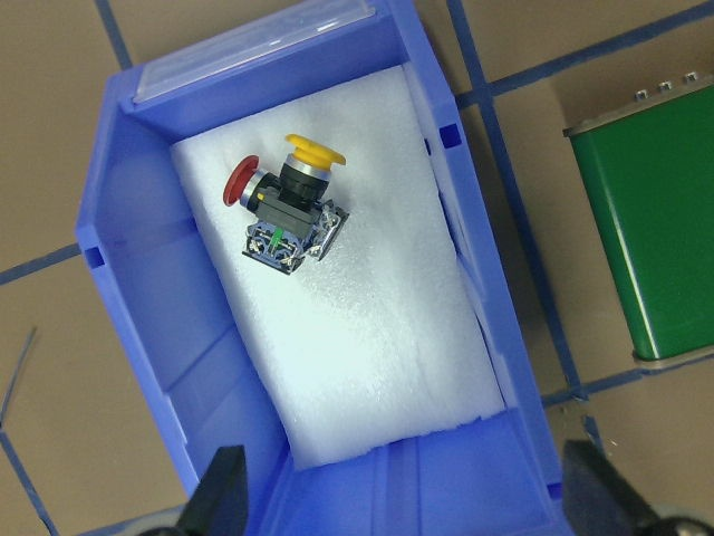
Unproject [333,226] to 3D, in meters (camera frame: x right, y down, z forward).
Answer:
(-0.017, -0.028, 0.333)

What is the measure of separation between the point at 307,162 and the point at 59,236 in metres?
0.240

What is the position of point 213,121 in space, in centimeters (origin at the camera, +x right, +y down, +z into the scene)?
(-10.0, -10.2, 35.3)

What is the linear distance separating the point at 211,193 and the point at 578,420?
0.331m

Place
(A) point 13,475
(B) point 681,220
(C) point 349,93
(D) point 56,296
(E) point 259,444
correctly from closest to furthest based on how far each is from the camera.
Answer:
(B) point 681,220 < (C) point 349,93 < (E) point 259,444 < (D) point 56,296 < (A) point 13,475

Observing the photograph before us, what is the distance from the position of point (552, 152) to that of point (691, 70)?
10.5 centimetres

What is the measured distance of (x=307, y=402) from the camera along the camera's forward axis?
0.392 meters

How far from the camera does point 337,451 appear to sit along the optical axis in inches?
15.63

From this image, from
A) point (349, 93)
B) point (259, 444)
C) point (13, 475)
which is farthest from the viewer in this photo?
point (13, 475)

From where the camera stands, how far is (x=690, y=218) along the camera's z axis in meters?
0.306

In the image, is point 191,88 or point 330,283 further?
point 330,283

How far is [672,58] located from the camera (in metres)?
0.352

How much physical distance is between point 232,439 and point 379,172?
7.91 inches

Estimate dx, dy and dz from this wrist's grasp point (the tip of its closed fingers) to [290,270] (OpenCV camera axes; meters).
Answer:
(-0.055, -0.057, 0.154)

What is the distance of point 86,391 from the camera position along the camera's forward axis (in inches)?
17.16

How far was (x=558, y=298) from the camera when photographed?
392mm

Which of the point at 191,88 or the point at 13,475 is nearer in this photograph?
the point at 191,88

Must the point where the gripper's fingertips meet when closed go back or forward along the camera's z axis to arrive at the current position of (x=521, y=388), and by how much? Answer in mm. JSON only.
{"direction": "forward", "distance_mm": 103}

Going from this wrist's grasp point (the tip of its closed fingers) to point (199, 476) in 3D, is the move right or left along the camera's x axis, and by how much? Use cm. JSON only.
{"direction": "left", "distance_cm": 10.2}

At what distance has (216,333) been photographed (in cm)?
35.7

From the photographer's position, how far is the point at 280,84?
1.089ft

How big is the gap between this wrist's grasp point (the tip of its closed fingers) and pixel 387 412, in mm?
234

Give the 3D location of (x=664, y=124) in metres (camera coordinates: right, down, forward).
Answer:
(0.175, -0.083, 0.296)

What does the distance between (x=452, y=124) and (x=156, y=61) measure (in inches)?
8.09

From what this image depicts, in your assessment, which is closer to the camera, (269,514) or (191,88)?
(191,88)

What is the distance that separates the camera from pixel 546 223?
38.1cm

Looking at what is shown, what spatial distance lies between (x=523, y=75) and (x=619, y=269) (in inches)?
5.89
